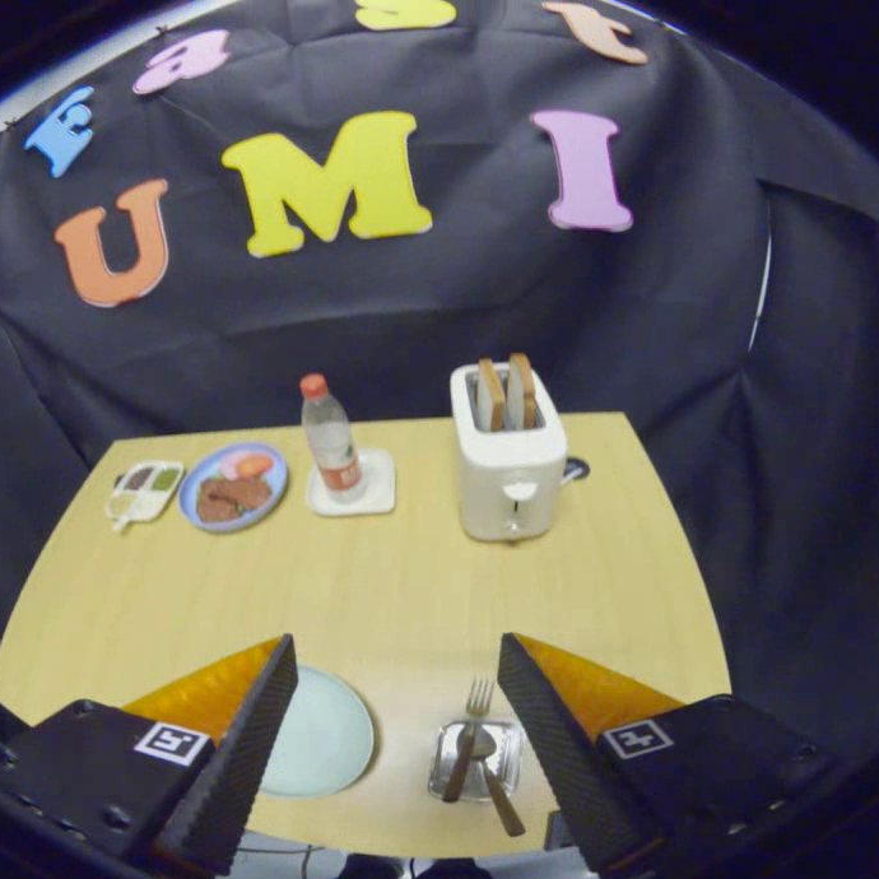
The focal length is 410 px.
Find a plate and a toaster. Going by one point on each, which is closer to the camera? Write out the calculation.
Plate: at (328, 731), depth ≈ 33.9 cm
Toaster: at (510, 465), depth ≈ 41.1 cm
Compare the depths: 33.9 < 41.1
Closer: plate
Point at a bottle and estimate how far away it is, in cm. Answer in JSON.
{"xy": [331, 440], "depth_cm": 51.4}
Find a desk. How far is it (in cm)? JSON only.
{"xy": [389, 586], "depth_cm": 48.7}
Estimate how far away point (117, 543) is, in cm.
57.5
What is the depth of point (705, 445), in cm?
72.2
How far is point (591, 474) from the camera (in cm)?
59.0
